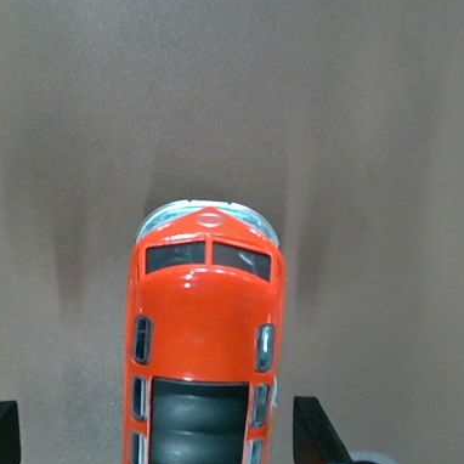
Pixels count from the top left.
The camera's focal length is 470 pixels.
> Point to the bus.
<152, 451>
